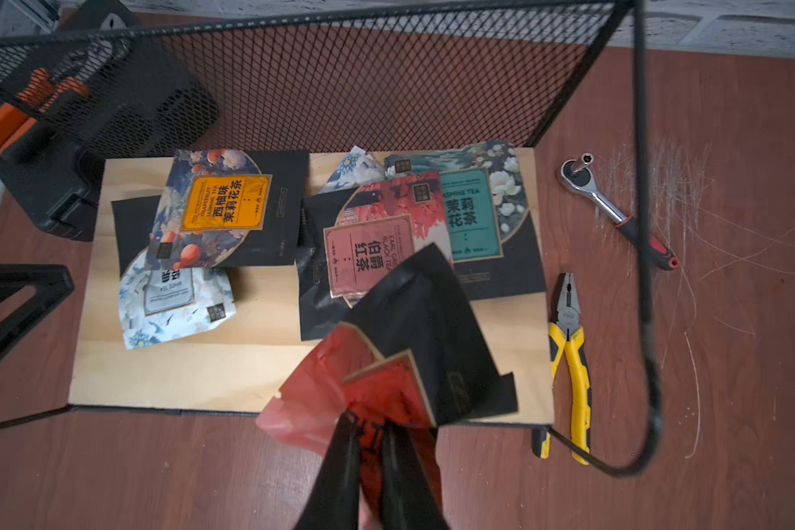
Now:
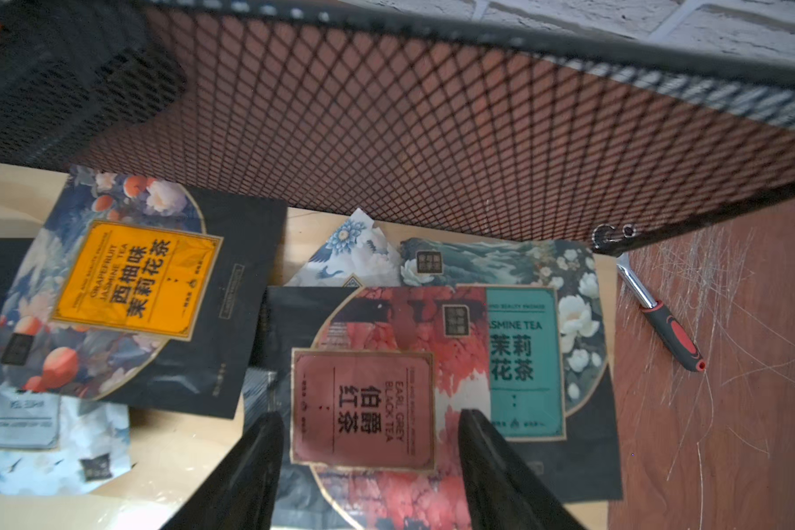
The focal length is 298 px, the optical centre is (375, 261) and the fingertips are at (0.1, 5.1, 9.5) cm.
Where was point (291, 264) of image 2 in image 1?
[316, 187]
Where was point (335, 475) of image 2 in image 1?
[358, 298]
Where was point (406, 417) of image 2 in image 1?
[398, 255]
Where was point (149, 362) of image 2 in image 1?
[240, 243]
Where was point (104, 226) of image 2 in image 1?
[201, 178]
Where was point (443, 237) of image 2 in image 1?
[413, 152]
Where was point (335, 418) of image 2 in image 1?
[354, 263]
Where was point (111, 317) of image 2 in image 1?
[214, 224]
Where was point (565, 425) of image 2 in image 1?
[502, 248]
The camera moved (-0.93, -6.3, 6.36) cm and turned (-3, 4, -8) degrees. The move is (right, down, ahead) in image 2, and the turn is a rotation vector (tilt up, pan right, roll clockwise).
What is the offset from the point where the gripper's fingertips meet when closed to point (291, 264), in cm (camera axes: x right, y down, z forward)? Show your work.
Same point in image 1: (316, 187)
Lens distortion: small
Without the rotation = (316, 187) rotated by (3, -4, 8) degrees = (305, 160)
Parallax in y = 160 − 264 = -104 px
Pixels from centre = 160 − 261 = -101 px
Depth = (focal length × move down − pixels from centre × move ahead) / parallax = (298 × (-6.3) − (-101) × 6.36) / (-104) = (-1877.4 − (-642.36)) / (-104) = -1235.04 / (-104) = 11.9 cm
Right of the camera = (x − centre x) × depth / focal length = (291 − 375) × 11.9 / 298 = -3.4 cm
Down from the camera = (y − centre y) × depth / focal length = (264 − 261) × 11.9 / 298 = 0.1 cm
From the fingertips = (right, down, depth) − fingertips = (-3.4, 0.1, 11.9) − (0.1, 5.1, 9.5) = (-3.5, -5.0, 2.4) cm
If I closed now, would that point be between the fingertips? no
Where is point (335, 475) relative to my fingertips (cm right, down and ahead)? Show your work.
Same point in image 1: (358, 298)
Lens distortion: small
Without the rotation = (358, 298) rotated by (3, -4, 8) degrees = (333, 278)
Parallax in y = 278 − 475 = -197 px
Pixels from centre = 278 − 261 = 17 px
Depth = (focal length × move down − pixels from centre × move ahead) / parallax = (298 × (-6.3) − 17 × 6.36) / (-197) = (-1877.4 − 108.12) / (-197) = -1985.52 / (-197) = 10.1 cm
Right of the camera ≈ -1.4 cm
Down from the camera ≈ 6.8 cm
From the fingertips = (right, down, depth) − fingertips = (-1.4, 6.8, 10.1) − (0.1, 5.1, 9.5) = (-1.5, 1.7, 0.6) cm
If I closed now, would that point be between the fingertips? maybe
